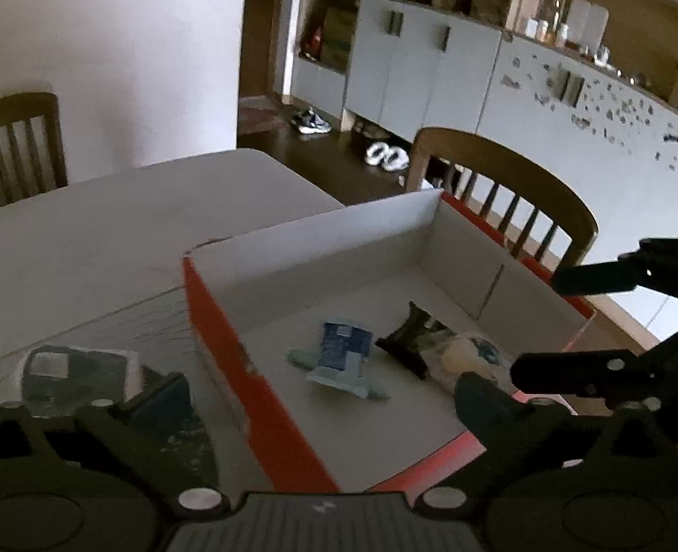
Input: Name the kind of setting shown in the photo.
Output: It is an indoor room in a home, with a table, chairs and cabinets.
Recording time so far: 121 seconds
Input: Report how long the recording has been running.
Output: 121 seconds
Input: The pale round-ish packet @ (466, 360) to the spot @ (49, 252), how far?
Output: Estimated: 0.475 meters.
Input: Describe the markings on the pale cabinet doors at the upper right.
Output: They have scattered dark, irregular patches across their pale surface.
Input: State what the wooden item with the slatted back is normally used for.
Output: It is a chair, normally used for sitting on.
